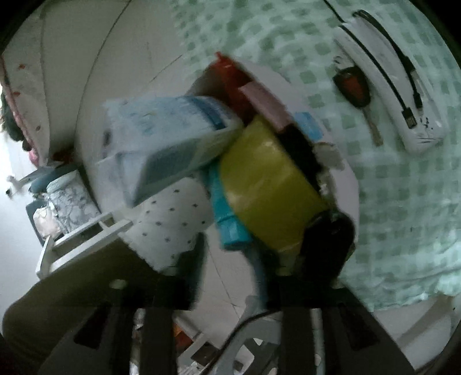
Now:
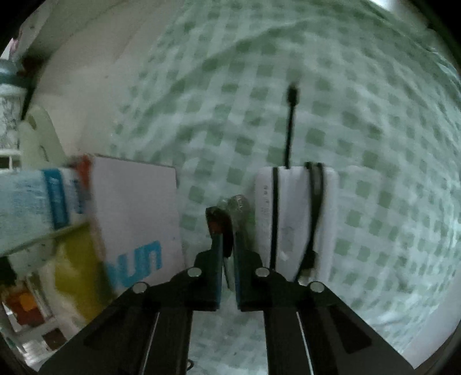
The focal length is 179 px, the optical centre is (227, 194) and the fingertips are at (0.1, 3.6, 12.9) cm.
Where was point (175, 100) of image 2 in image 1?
[238, 34]
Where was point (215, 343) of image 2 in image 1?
[393, 222]
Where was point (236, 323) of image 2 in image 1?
[403, 176]
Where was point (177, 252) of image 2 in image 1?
[324, 127]
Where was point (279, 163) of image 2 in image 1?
[339, 23]
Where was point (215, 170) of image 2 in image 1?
[306, 53]
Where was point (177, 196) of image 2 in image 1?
[294, 87]
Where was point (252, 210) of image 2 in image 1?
[350, 61]
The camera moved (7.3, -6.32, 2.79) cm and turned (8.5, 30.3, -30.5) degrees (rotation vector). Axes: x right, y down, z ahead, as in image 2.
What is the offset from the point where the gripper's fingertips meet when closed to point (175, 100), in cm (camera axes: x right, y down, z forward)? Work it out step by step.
Same point in image 1: (238, 34)
Lens distortion: too large to triangulate
Estimated depth ≈ 16.6 cm
Right of the camera ≈ -5.6 cm
Down from the camera ≈ -10.0 cm
From the fingertips = (right, down, depth) - fingertips = (-5.6, -10.0, 16.6) - (0.1, 3.6, 12.9) = (-5.7, -13.6, 3.7) cm
Is that point where the fingertips would close? no
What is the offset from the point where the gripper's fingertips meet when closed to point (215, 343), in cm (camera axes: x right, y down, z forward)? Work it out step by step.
Same point in image 1: (393, 222)
Lens distortion: too large to triangulate
Estimated depth ≈ 17.4 cm
Right of the camera ≈ -1.5 cm
Down from the camera ≈ 19.6 cm
From the fingertips = (right, down, depth) - fingertips = (-1.5, 19.6, 17.4) - (0.1, 3.6, 12.9) = (-1.6, 16.0, 4.5) cm
Is that point where the fingertips would close? no
